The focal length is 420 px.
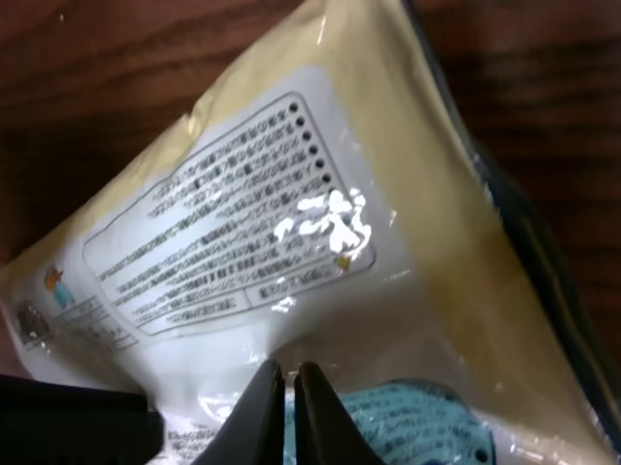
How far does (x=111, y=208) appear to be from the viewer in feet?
0.411

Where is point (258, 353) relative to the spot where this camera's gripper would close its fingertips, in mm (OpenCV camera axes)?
(-9, -1, 22)

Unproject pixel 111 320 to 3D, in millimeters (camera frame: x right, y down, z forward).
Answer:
(-66, 29, 135)

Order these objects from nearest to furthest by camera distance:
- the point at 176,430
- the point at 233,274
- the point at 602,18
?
the point at 602,18 → the point at 233,274 → the point at 176,430

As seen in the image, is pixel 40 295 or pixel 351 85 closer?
pixel 351 85

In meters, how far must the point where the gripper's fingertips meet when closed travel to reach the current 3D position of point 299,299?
0.021

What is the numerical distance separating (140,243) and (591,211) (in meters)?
0.111

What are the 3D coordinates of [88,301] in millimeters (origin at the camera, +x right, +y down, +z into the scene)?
(-75, 23, 137)

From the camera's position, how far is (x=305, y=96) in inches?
3.50

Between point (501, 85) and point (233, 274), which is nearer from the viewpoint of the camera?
point (501, 85)

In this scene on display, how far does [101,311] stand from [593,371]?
137mm

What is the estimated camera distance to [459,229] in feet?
0.301

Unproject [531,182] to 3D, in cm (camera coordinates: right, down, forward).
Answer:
(4.7, -1.1, 9.2)

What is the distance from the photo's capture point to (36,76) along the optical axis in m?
0.151

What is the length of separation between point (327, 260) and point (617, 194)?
6.1 cm

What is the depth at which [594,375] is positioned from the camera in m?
0.094

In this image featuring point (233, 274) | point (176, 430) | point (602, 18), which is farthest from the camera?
point (176, 430)

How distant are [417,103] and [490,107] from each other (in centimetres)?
1.6

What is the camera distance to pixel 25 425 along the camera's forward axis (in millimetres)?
111

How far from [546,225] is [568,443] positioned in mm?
51

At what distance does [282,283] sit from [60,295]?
0.303 ft

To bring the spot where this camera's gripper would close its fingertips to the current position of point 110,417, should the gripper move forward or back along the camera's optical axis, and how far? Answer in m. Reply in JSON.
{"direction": "forward", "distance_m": 0.035}

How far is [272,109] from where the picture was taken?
0.302ft

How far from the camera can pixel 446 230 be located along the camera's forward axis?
92 millimetres

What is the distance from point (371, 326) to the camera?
0.341ft

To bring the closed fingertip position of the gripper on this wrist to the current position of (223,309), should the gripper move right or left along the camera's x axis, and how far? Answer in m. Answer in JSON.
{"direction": "left", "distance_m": 0.019}
